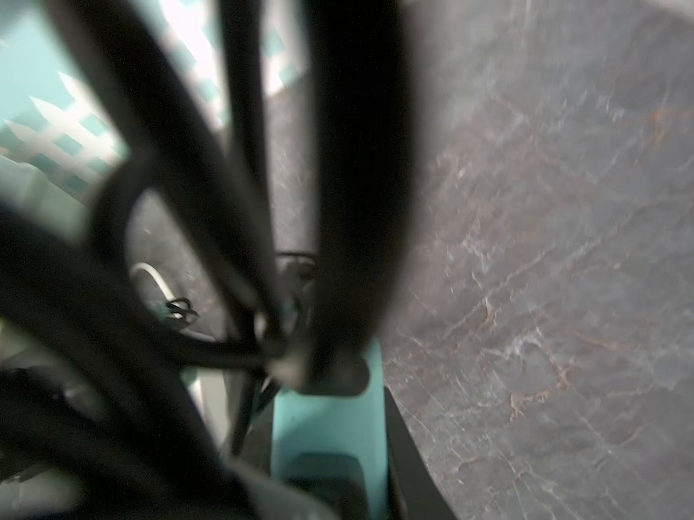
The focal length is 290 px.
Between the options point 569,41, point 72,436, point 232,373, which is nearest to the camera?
point 72,436

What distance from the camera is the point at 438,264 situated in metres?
0.24

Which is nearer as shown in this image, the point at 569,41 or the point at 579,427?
the point at 579,427

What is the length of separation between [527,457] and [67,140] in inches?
26.83

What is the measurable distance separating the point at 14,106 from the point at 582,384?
27.95 inches

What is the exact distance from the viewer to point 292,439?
65 mm

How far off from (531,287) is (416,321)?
0.08m

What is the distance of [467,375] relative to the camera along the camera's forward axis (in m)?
0.20

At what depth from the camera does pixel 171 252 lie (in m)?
0.37

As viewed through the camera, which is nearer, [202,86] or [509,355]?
[509,355]

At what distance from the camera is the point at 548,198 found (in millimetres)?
229

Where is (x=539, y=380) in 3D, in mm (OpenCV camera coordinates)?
(115, 68, 188)

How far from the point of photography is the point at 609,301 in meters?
0.19

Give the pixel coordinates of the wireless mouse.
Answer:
(326, 419)

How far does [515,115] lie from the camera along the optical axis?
0.877 ft

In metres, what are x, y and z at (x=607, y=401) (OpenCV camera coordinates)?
(0.142, 0.073, 0.174)

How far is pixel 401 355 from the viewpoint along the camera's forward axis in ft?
0.72

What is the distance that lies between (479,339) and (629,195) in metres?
0.14
